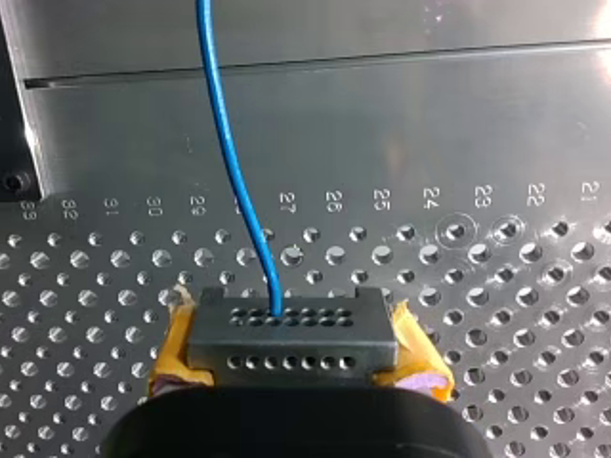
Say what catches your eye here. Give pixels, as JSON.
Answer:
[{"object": "dark grey connector block", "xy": [294, 333]}]

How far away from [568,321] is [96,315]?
0.21 metres

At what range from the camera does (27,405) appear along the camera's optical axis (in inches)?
11.73

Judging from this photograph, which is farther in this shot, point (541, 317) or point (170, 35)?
point (541, 317)

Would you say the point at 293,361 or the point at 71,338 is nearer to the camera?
the point at 293,361

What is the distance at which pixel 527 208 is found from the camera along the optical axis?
0.24 m

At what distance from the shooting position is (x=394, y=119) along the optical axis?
23.0cm

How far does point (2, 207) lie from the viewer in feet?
0.86

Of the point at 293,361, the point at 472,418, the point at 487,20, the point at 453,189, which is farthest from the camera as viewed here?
the point at 472,418

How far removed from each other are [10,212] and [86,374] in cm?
8.9

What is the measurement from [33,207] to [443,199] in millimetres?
182

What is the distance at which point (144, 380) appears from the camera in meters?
0.28

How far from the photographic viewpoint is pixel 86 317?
27.5 centimetres

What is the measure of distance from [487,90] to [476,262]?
70 millimetres

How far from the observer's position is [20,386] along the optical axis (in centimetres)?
29.7

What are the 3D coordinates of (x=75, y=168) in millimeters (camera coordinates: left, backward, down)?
(101, -251, -27)

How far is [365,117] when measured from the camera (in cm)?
23.1

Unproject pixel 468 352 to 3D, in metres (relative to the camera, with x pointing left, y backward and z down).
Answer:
(-0.073, -0.260, 0.055)
